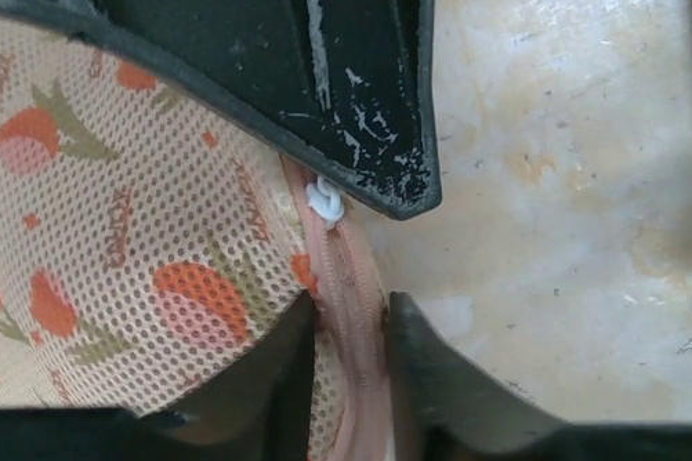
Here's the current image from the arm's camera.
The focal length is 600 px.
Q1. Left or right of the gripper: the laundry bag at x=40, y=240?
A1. Left.

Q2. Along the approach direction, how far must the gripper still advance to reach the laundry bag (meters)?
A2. 0.035 m.

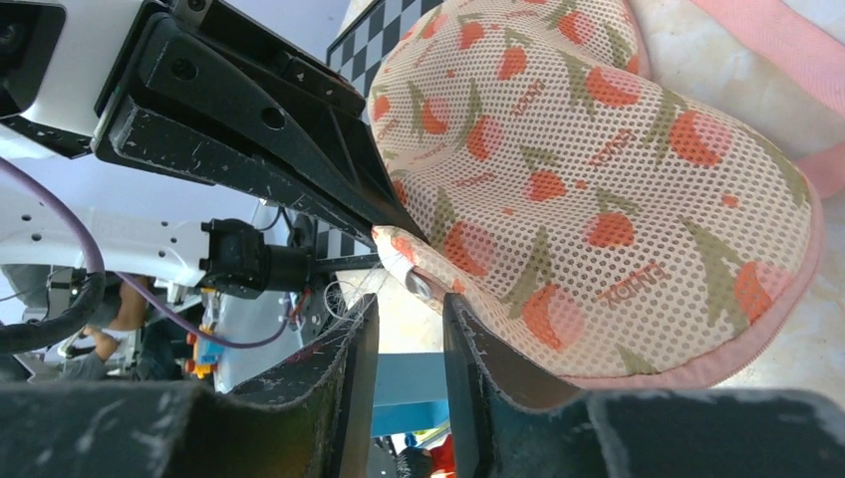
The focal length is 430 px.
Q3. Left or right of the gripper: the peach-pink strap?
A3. Right.

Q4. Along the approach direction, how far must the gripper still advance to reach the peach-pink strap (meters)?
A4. 0.125 m.

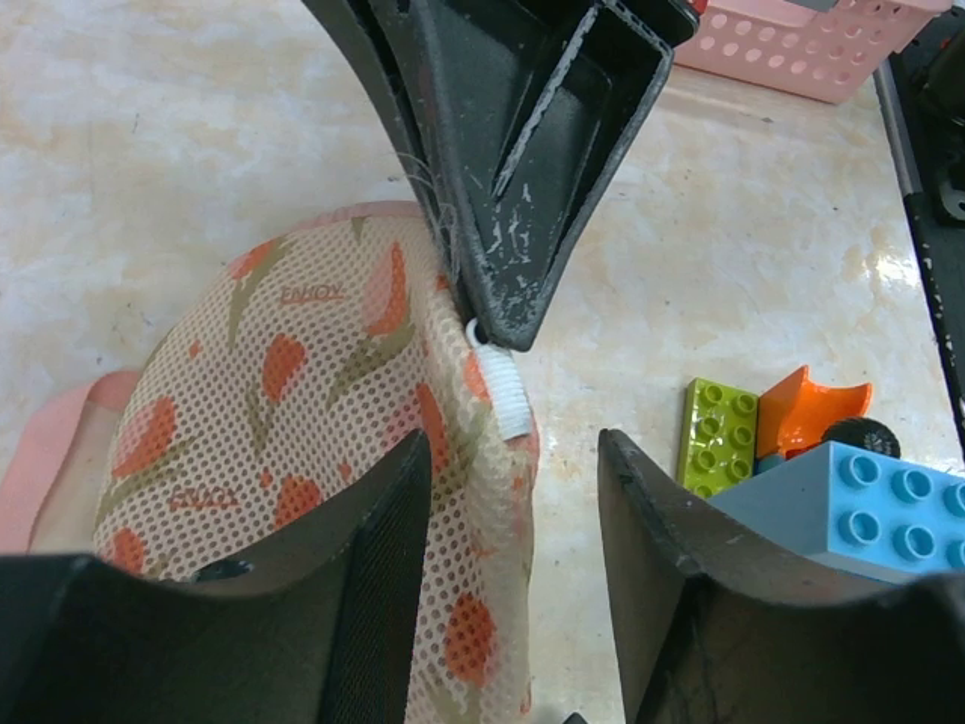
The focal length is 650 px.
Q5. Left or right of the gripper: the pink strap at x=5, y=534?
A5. Left.

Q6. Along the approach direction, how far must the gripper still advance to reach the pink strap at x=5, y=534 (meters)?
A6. 0.023 m.

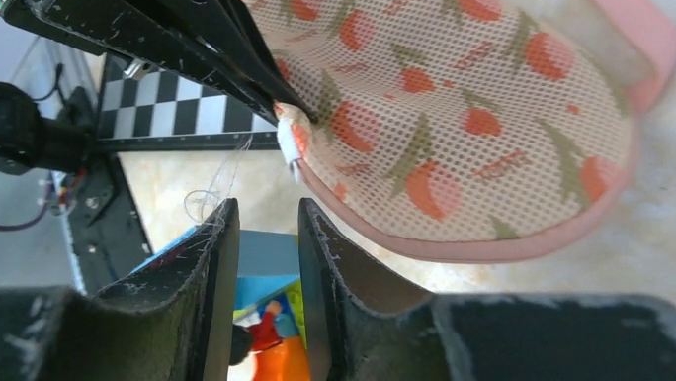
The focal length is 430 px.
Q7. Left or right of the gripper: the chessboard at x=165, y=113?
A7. Left.

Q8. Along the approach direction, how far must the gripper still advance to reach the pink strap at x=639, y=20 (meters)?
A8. 0.120 m.

